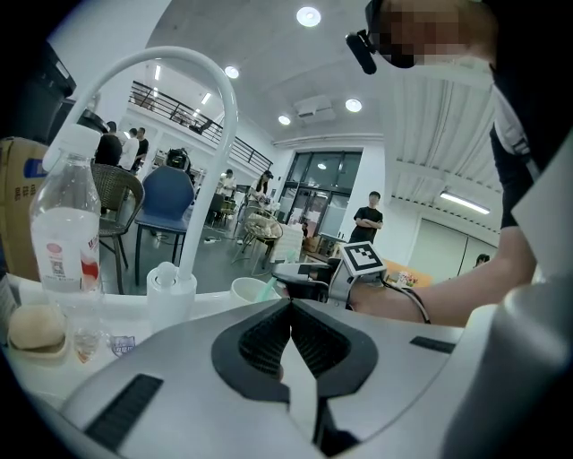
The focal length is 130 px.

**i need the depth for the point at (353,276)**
approx. 176 mm

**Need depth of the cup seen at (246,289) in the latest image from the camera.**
approx. 238 mm

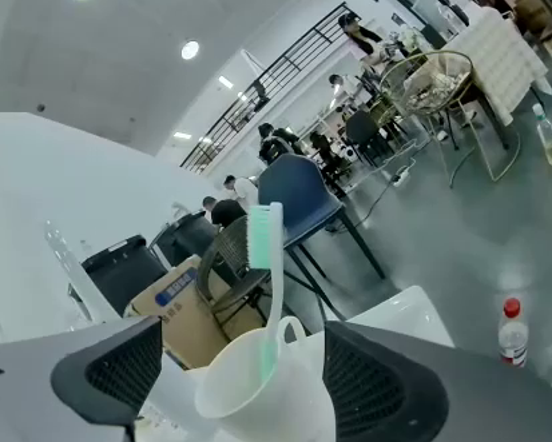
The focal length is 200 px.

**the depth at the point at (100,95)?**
approx. 3560 mm

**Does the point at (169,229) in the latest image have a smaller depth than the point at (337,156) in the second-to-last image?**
yes

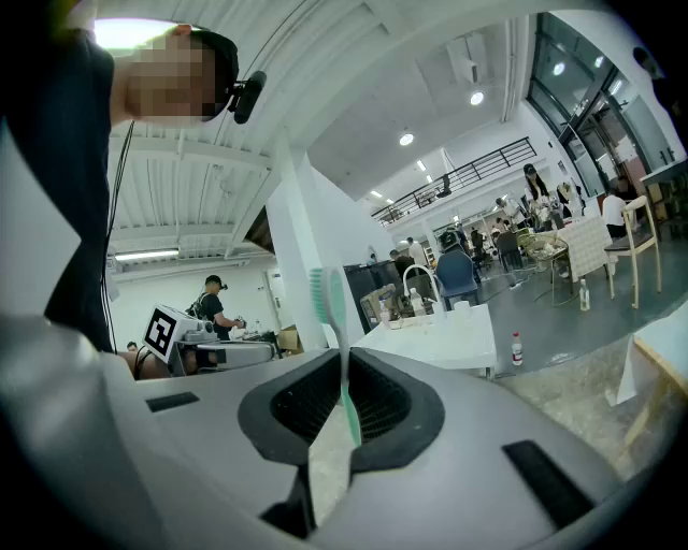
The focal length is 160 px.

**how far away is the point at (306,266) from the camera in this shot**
approx. 1325 mm

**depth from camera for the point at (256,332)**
approx. 2063 mm

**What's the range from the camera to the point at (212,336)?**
approx. 207 mm

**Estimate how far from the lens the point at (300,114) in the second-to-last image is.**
approx. 5488 mm

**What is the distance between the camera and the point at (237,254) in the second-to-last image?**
approx. 1129 mm

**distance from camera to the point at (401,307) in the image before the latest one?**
approx. 157 mm

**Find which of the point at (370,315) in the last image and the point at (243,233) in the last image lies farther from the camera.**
the point at (243,233) in the last image

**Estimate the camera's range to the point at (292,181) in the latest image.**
approx. 1316 mm

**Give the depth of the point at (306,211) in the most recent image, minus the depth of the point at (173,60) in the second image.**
-3043 mm

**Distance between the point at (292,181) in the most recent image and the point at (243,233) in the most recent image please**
approx. 2026 mm

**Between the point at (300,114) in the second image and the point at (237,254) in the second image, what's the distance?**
approx. 5522 mm

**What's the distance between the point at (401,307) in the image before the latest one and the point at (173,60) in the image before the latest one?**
approx. 6826 mm

